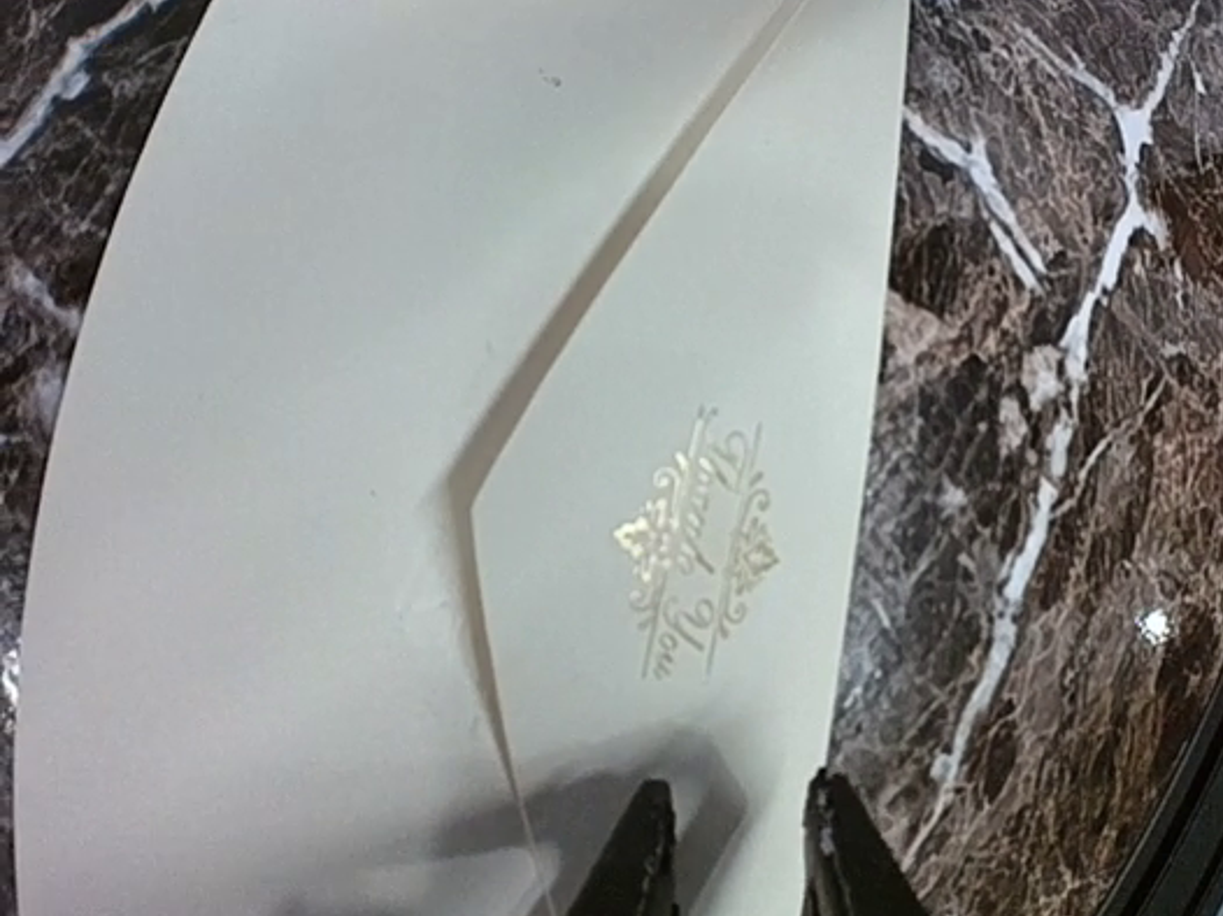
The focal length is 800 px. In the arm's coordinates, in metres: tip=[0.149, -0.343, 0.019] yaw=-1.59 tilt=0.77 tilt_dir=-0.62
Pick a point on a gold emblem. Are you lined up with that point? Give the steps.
Gold emblem: pixel (694, 566)
Going straight down, the gripper lands at: (743, 809)
Offset right in the image ~ -0.003 m
Offset up in the image ~ 0.032 m
Image right, in the arm's axes = (cos(yaw), sin(yaw)) = (cos(-1.59), sin(-1.59)) = (-0.019, -1.000)
Image up, in the arm's axes = (-sin(yaw), cos(yaw)) = (1.000, -0.019)
Move = offset right * image right + offset up * image up = -0.003 * (-0.019, -1.000) + 0.032 * (1.000, -0.019) = (0.032, 0.002) m
New position = tip + move = (0.149, -0.343) + (0.032, 0.002) = (0.181, -0.341) m
Length of the move = sqrt(0.032**2 + 0.002**2) = 0.032 m
Lined up (within 0.02 m)? 0.032 >= 0.02, so no
